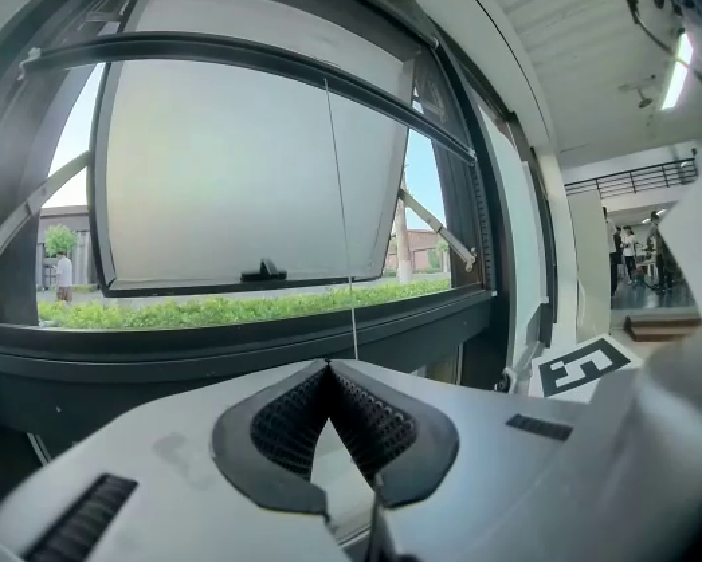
How much distance separates the camera from point column 234, row 266? Answer in a sentence.
Answer: The distance from the camera to point column 234, row 266 is 441 mm.
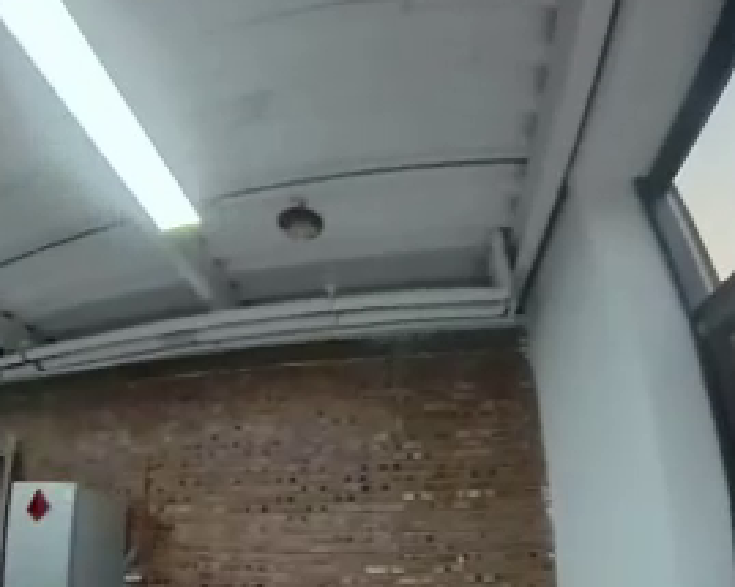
How much distance separates the camera from point column 454, row 378? Answer in a sentence.
Answer: The distance from the camera to point column 454, row 378 is 2458 mm.
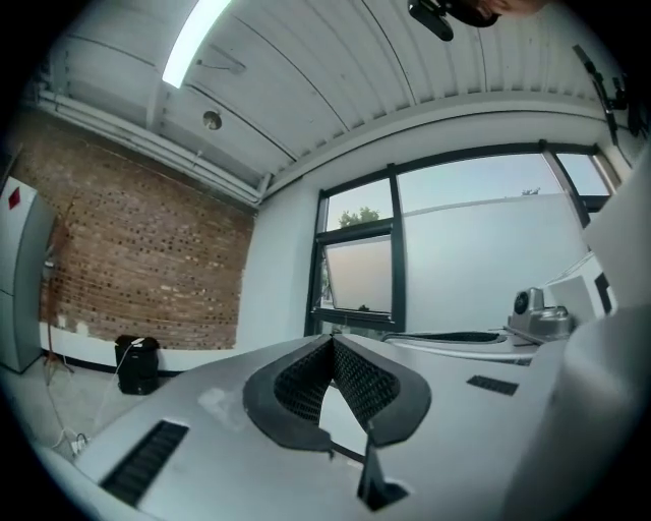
How much distance separates the camera from point column 245, row 145? Answer in a sentence.
Answer: The distance from the camera to point column 245, row 145 is 1509 mm.
